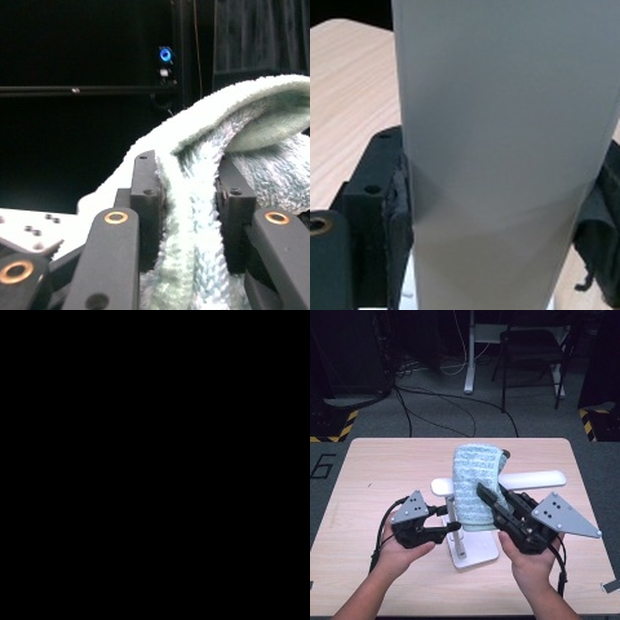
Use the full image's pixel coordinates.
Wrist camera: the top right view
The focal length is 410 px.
Could you estimate how far the white post located at (x=519, y=103) is from the camera? Use millimeters. Return JSON.
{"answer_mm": 73}
Camera distance of the spot at pixel (x=382, y=87)? Use millimeters. Return JSON.
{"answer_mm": 487}
Tell me how far into the scene the spot at pixel (x=490, y=23) sits, measured from the camera. Use millimeters. Return JSON.
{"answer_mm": 64}
Find the depth of the spot at pixel (x=483, y=291). Use millimeters. Return JSON.
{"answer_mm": 111}
If I'm looking through this camera, how far away is the spot at pixel (x=429, y=212)? Use millimeters. Return JSON.
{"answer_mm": 92}
Any idea how far the spot at pixel (x=382, y=87) is from the white post located at (x=519, y=103)? Use millimeters. Return JSON.
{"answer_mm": 434}
